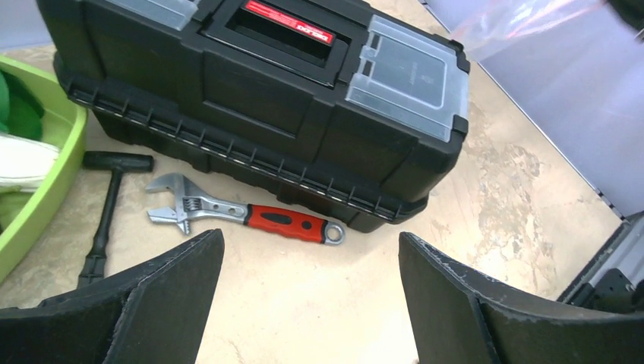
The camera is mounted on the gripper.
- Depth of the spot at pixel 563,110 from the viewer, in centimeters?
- 69.6 centimeters
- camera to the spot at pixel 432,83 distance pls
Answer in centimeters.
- 33.0 centimeters
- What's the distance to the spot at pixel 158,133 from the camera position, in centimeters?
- 33.4 centimeters
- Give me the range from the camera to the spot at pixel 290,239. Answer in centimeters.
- 43.1 centimeters
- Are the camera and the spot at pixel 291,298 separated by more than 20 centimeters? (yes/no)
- yes
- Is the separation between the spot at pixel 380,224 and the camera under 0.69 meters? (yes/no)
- yes
